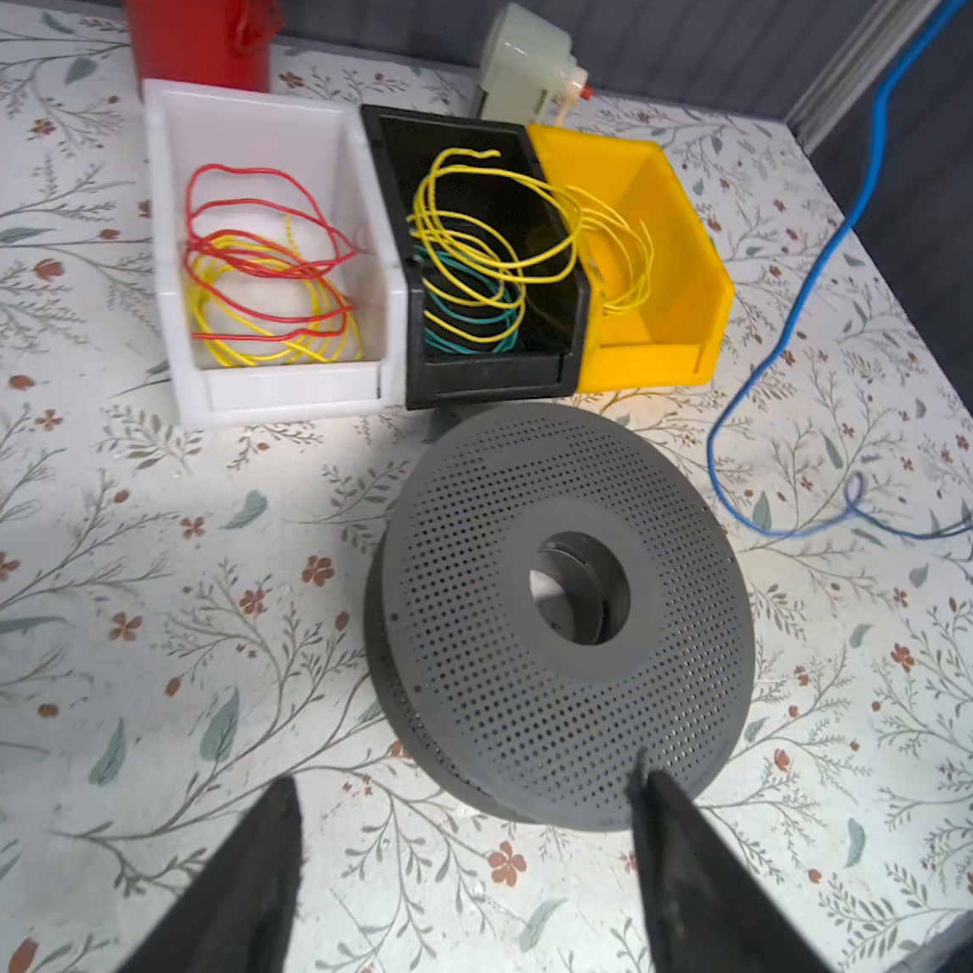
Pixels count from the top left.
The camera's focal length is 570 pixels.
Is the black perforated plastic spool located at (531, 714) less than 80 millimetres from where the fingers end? No
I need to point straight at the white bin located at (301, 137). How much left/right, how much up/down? Left by 99 millimetres, then up by 108 millimetres
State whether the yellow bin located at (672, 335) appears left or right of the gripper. Right
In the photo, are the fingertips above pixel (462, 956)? Yes
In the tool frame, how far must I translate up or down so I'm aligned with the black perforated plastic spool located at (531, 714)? Down by 109 millimetres
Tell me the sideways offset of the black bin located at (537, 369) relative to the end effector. Right by 49 millimetres
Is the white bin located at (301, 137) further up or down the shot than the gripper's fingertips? Up
